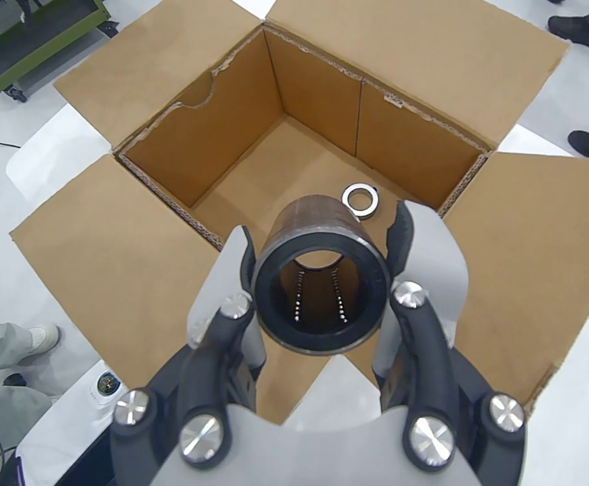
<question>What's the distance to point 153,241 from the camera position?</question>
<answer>Approximately 0.285m.</answer>
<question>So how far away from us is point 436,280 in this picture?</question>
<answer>Approximately 0.088m.</answer>
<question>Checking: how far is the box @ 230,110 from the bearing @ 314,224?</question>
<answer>Approximately 0.355m.</answer>
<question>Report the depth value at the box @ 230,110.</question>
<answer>Approximately 0.404m.</answer>
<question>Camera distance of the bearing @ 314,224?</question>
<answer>Approximately 0.106m.</answer>
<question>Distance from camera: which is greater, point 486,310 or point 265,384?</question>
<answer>Point 265,384.</answer>
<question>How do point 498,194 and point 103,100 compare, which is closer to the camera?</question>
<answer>Point 498,194.</answer>
